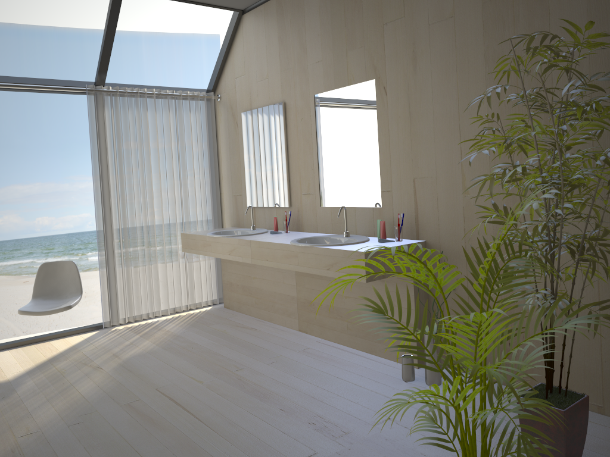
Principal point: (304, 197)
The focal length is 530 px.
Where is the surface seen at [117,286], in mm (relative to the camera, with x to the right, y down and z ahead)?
(-1649, 787, 4625)

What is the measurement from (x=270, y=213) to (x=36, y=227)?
11.0 m

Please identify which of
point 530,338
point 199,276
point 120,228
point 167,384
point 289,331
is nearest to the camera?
point 530,338

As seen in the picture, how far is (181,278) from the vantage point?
4.98 m

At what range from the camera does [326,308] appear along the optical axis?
3.89 meters

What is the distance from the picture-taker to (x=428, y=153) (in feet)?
10.6

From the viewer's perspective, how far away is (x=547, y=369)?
2.08 m

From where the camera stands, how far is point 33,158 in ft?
44.0

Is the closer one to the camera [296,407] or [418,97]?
[296,407]

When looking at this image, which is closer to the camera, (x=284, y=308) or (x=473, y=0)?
(x=473, y=0)

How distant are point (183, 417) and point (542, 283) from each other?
77.9 inches

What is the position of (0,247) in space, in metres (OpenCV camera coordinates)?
(-7.54, 1.26, 13.05)

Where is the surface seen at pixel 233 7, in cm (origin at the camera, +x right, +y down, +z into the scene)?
(-63, -167, 465)

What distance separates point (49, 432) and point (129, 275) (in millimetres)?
2065

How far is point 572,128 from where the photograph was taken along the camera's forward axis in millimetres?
1894

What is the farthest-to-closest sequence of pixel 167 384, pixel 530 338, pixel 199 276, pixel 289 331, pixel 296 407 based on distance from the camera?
1. pixel 199 276
2. pixel 289 331
3. pixel 167 384
4. pixel 296 407
5. pixel 530 338

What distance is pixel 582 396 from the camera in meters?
2.11

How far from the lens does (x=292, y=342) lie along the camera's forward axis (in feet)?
12.8

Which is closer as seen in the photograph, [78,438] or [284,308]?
[78,438]

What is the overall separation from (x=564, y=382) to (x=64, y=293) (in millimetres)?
3489

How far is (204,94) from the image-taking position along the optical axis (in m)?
5.10

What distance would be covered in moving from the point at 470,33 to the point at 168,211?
3.08 metres

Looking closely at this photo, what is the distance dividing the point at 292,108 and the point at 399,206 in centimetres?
136
